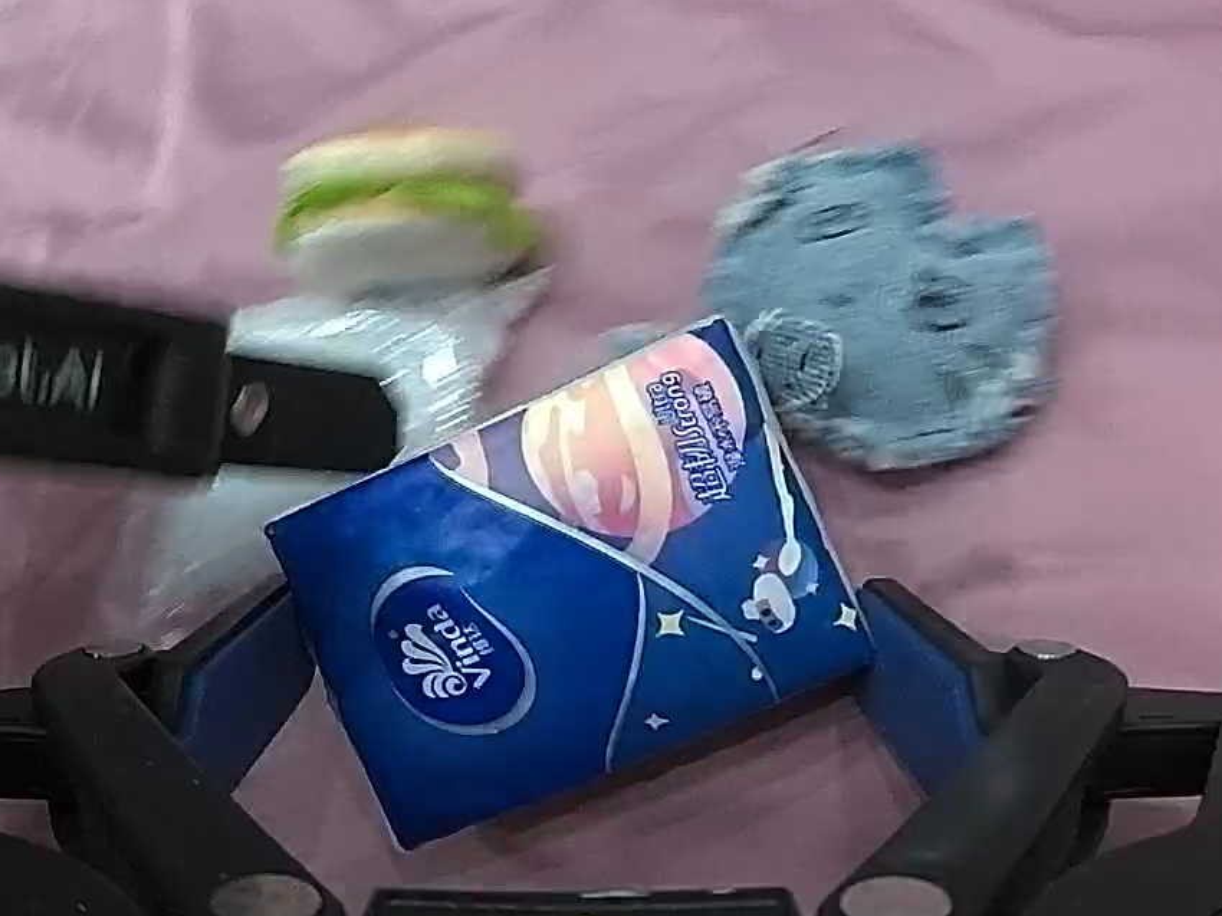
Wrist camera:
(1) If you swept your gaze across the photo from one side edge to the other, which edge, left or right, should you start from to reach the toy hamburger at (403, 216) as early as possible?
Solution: Left.
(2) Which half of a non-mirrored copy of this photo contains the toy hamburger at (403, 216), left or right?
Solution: Left.
